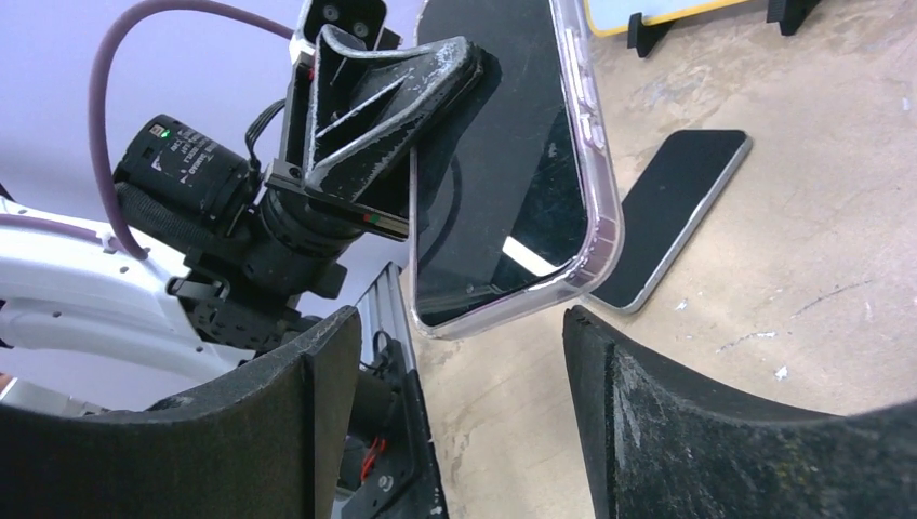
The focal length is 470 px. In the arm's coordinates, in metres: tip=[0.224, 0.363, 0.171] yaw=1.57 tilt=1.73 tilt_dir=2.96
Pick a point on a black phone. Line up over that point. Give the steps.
Black phone: pixel (676, 189)
Where the gripper would land: (462, 315)
Gap right in the image ≈ 0.058 m
Gap up in the image ≈ 0.181 m
Image right, in the arm's axes = (cos(yaw), sin(yaw)) = (cos(1.57), sin(1.57)) = (0.001, 1.000)
Image up, in the arm's axes = (-sin(yaw), cos(yaw)) = (-1.000, 0.001)
Move = gap right × image right + gap up × image up = 0.058 × (0.001, 1.000) + 0.181 × (-1.000, 0.001) = (-0.181, 0.058) m
Goal = tip + move = (0.224, 0.363) + (-0.181, 0.058) = (0.043, 0.421) m
Distance to move = √((-0.181)² + 0.058²) = 0.190 m
Lined up before the move (within 0.02 m)? 0.190 ≥ 0.02, so no
